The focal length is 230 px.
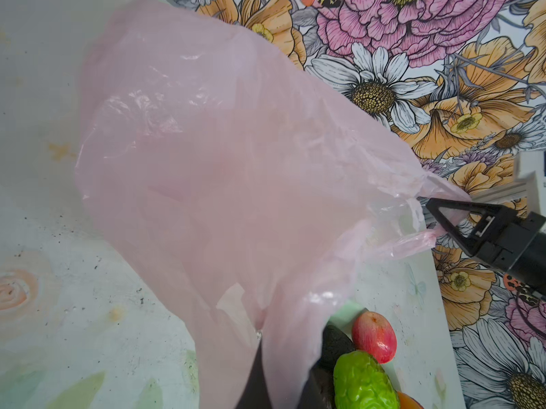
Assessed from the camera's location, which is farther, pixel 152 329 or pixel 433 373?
pixel 433 373

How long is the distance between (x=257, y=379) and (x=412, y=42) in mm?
588

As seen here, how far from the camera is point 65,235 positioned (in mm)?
236

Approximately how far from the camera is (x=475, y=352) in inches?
26.30

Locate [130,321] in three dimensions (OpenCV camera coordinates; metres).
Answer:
(-0.145, 0.112, 0.245)

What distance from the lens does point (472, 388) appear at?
64.8 centimetres

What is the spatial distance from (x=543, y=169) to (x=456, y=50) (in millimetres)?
323

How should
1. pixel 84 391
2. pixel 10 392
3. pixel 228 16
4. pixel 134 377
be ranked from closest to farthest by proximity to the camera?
pixel 10 392 < pixel 84 391 < pixel 134 377 < pixel 228 16

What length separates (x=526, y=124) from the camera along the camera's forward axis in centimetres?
54.1

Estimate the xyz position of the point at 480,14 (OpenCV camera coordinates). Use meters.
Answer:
(0.377, -0.321, 0.390)

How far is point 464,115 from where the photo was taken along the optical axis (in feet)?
1.793

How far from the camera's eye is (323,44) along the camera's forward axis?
0.471 meters

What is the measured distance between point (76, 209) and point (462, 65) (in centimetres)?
69.9

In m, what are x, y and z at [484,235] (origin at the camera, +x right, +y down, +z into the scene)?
(0.251, 0.034, 0.263)

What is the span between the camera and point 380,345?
0.326 metres

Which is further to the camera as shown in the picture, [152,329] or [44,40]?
[44,40]

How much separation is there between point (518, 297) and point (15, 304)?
1.023 m

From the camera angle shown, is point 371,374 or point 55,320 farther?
point 371,374

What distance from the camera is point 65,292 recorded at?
0.735ft

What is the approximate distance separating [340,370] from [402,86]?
0.547 meters

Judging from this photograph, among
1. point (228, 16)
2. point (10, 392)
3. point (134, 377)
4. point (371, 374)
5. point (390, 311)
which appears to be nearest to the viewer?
point (10, 392)

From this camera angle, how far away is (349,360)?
0.284m

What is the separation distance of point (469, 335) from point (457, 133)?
1.869 ft
